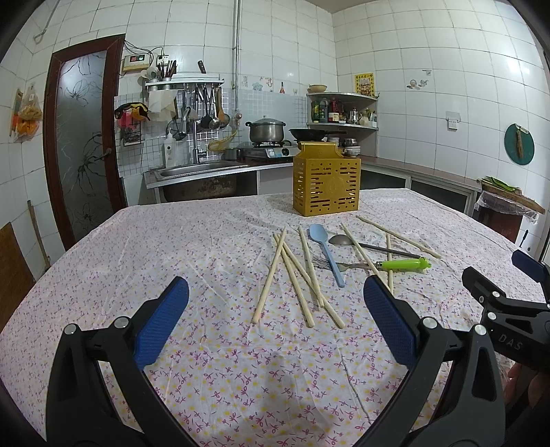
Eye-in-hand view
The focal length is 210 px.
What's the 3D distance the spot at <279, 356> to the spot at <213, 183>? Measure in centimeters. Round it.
108 cm.

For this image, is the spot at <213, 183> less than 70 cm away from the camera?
Nope.

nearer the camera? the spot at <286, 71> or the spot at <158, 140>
The spot at <158, 140>.

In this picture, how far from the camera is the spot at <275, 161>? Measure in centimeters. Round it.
131 cm.

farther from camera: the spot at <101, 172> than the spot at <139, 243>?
Yep.

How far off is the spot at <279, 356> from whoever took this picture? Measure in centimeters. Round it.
16 cm.

